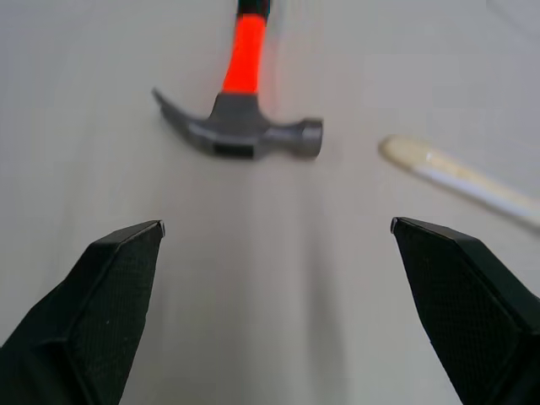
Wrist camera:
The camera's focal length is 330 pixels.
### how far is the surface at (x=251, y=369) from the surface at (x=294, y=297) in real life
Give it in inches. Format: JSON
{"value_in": 1.5}

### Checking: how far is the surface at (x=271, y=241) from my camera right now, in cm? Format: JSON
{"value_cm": 18.0}

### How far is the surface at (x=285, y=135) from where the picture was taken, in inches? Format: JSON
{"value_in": 7.3}

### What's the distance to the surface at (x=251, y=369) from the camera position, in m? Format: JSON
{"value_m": 0.150}

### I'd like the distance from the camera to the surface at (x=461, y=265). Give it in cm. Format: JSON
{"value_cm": 6.9}

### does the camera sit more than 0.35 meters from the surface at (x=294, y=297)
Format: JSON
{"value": false}

